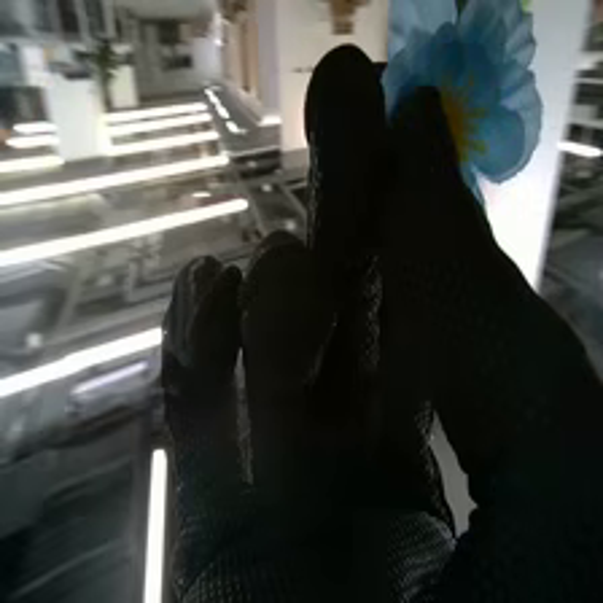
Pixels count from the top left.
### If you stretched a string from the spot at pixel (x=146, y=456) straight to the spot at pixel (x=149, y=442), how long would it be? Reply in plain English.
The distance is about 0.09 m.

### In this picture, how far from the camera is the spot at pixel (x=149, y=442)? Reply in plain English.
Depth: 3.03 m.

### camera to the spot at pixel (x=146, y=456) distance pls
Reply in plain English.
That's 2.96 m.

